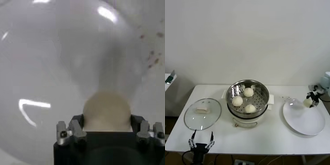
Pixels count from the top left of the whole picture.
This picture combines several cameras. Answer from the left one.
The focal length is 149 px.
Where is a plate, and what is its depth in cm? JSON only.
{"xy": [22, 72], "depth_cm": 27.5}
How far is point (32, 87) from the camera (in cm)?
28.1
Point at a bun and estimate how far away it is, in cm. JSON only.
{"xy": [106, 111], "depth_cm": 22.1}
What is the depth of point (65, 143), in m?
0.144
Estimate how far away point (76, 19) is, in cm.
27.8
